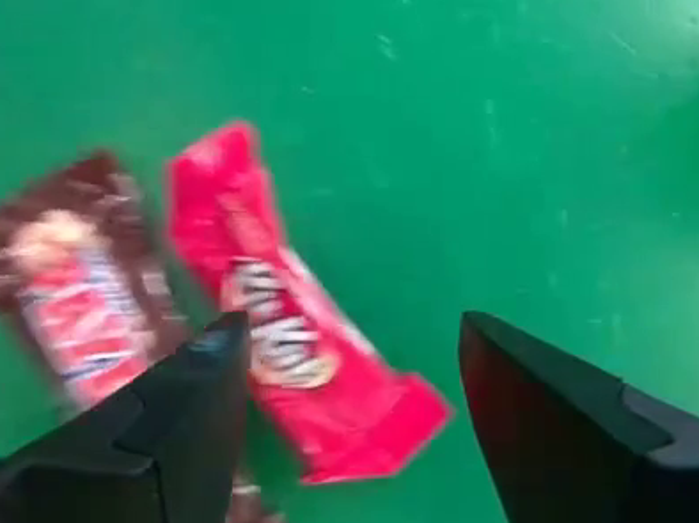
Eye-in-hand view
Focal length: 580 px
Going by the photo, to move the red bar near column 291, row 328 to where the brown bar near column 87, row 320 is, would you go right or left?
left
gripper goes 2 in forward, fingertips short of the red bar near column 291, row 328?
no
